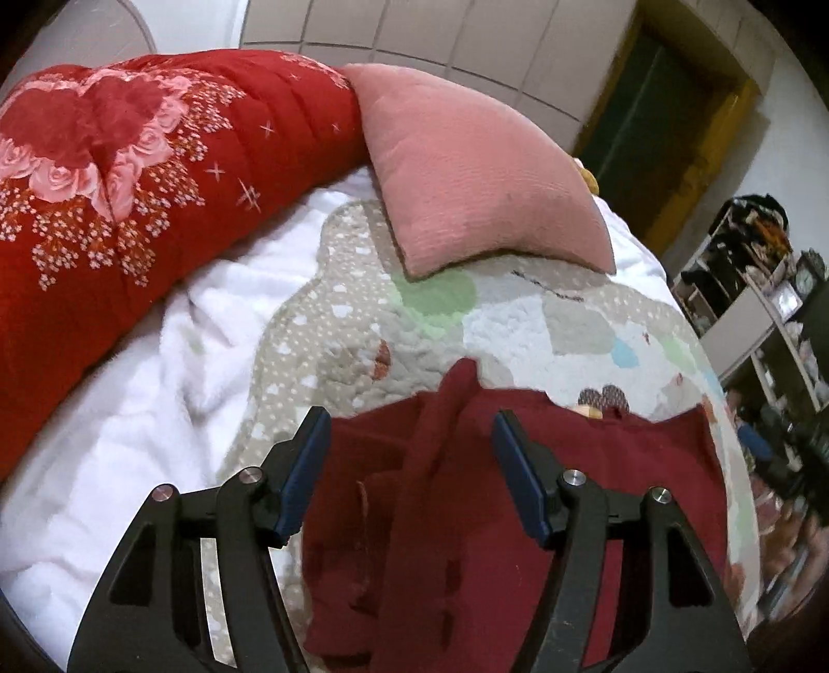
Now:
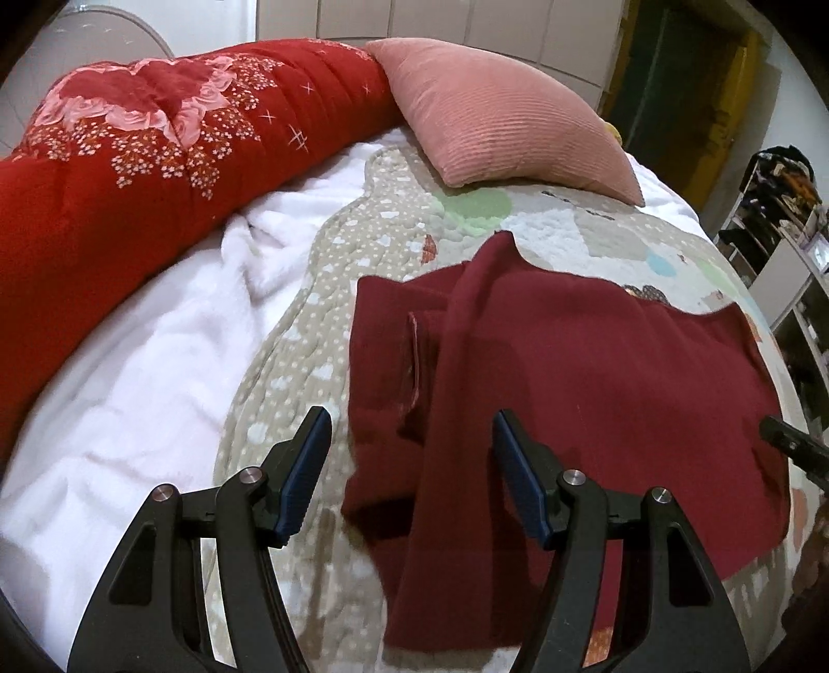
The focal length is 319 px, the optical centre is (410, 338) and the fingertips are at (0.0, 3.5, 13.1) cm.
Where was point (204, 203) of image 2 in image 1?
[139, 291]
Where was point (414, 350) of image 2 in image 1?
[362, 531]
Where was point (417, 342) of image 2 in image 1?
[368, 525]
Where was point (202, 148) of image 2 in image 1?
[134, 224]
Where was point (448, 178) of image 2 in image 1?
[412, 268]
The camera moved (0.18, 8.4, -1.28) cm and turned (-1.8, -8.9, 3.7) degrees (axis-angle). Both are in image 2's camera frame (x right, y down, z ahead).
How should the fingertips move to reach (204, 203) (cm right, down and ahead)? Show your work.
In image 1: (139, 291)
Lens distortion: too large to triangulate
Estimated depth ≈ 20.7 cm
Right of the camera ≈ -17.1 cm
Down from the camera ≈ -11.2 cm
Offset = (right, down, depth) - fingertips = (-17.1, -11.2, 20.7) - (0.0, 3.5, 13.1) = (-17.1, -14.7, 7.6) cm
Would closing now pinch that exact spot? no
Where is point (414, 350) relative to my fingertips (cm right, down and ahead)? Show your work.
In image 1: (362, 531)
Lens distortion: too large to triangulate
Estimated depth ≈ 15.2 cm
Right of the camera = (x - centre x) · depth / focal length = (414 - 410) · 15.2 / 319 = 0.2 cm
Down from the camera = (y - centre y) · depth / focal length = (350 - 338) · 15.2 / 319 = 0.6 cm
Offset = (right, down, depth) - fingertips = (0.2, 0.6, 15.2) - (0.0, 3.5, 13.1) = (0.2, -2.9, 2.1) cm
Would closing now pinch that exact spot? no
